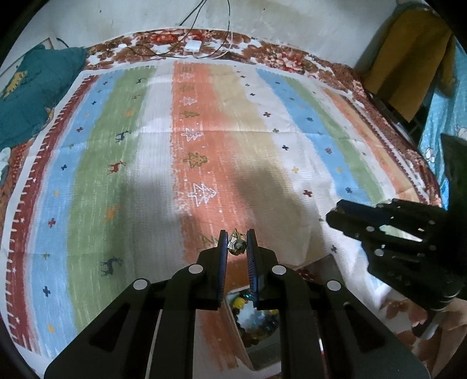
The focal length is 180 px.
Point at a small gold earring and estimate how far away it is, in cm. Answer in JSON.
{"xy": [235, 246], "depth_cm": 11.9}
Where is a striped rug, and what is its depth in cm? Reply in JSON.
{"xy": [117, 175], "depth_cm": 24.5}
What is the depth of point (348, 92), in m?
0.804
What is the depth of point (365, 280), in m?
0.236
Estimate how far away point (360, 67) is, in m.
0.879
